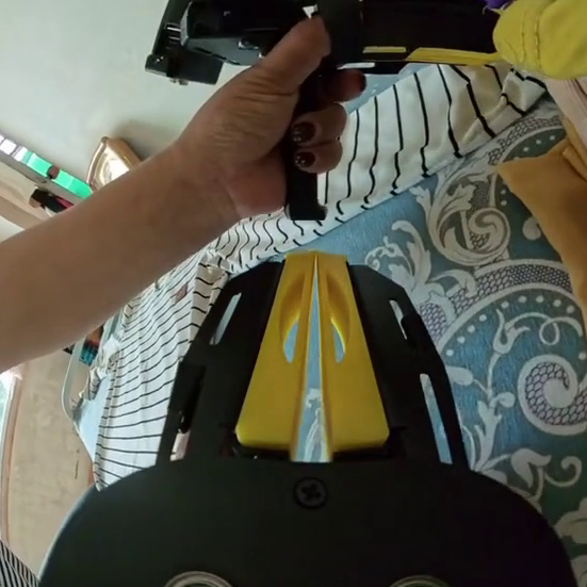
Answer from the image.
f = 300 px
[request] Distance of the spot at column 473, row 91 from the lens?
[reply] The spot at column 473, row 91 sits about 0.172 meters away.
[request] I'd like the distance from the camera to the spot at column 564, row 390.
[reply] Somewhere near 0.099 meters.
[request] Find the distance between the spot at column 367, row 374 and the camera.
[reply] Close to 0.074 meters.
